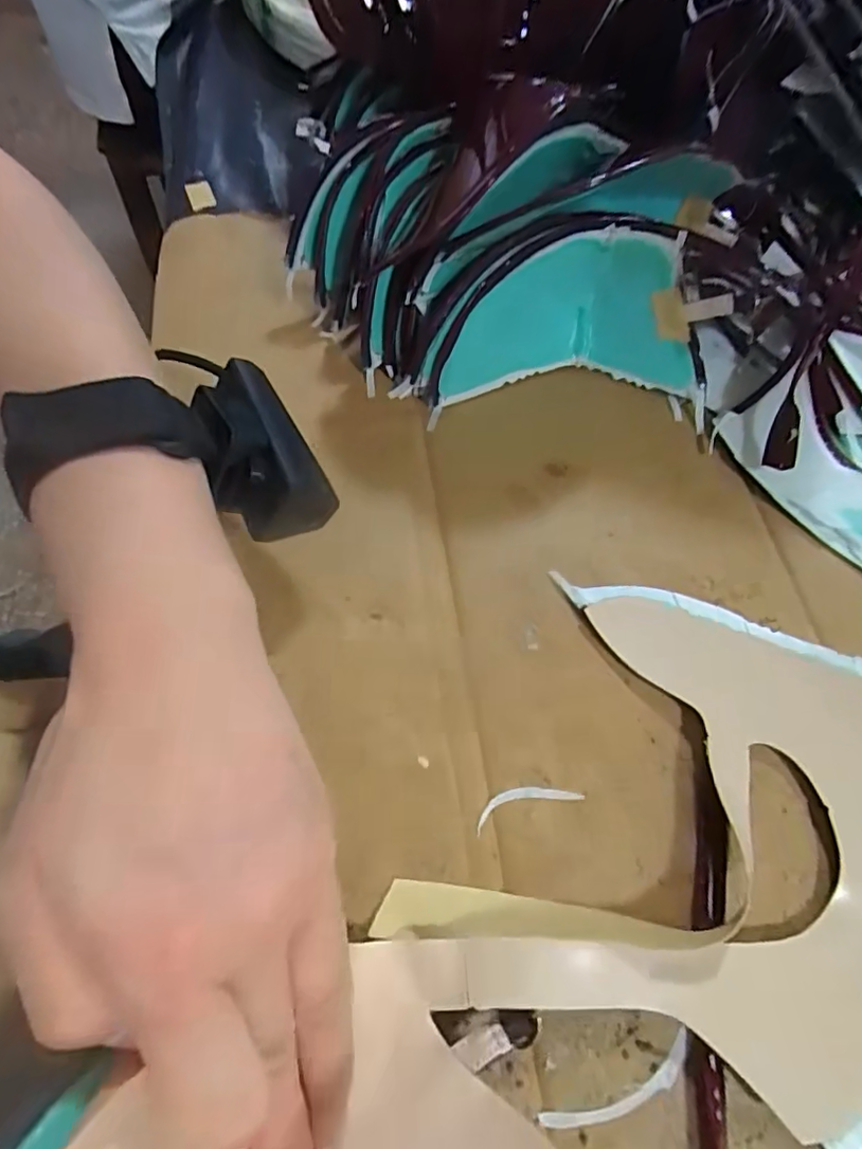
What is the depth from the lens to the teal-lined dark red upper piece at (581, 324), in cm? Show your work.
Opposite edges: (441, 370), (694, 370)
True span across the line of sight ≈ 12.7 cm
Apparent span = 694 − 441 = 253 px
Focal length ≈ 600 px
Depth = focal length × true span / apparent span = 600 × 12.7 / 253 = 30.1 cm
